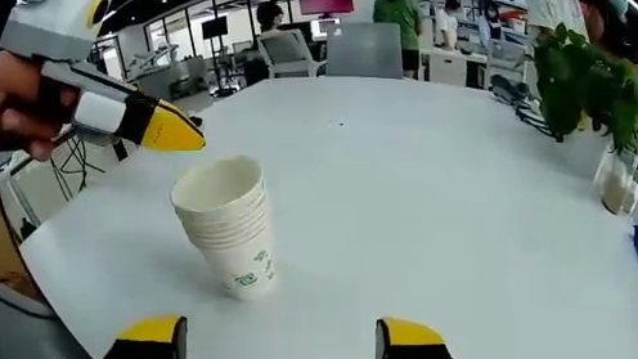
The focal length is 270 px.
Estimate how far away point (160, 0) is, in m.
4.67
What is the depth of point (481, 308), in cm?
18.4
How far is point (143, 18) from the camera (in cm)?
502.0
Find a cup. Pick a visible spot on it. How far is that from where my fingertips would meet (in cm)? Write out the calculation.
Where the fingertips would meet: at (302, 298), depth ≈ 12.8 cm
Cup: at (239, 210), depth ≈ 18.9 cm
Forward = object depth − fingertip depth = 18.9 − 12.8 = 6.1 cm
Right of the fingertips ≈ -4.0 cm
Down from the fingertips ≈ -4.0 cm
Total distance = √(forward² + right² + down²) = √(6.1² + (-4.0)² + (-4.0)²) = 8.3 cm
